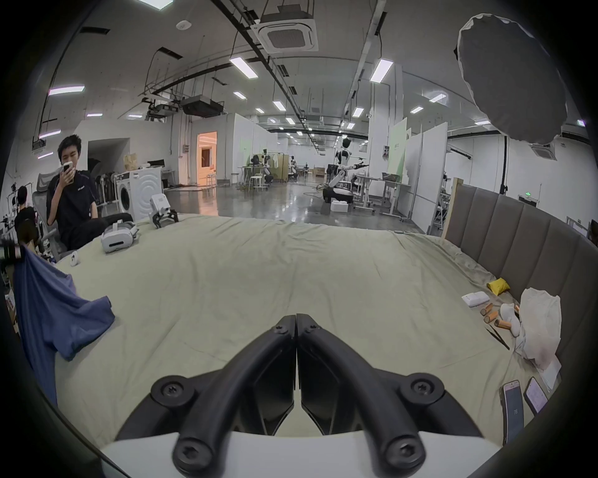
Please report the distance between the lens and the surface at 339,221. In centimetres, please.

284.7

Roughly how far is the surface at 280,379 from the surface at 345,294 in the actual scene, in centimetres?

37.8

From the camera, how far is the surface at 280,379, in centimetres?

7.3

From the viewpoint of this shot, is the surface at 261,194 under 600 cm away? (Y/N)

Y

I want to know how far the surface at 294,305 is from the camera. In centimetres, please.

38.1

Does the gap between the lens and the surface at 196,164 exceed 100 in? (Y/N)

Y

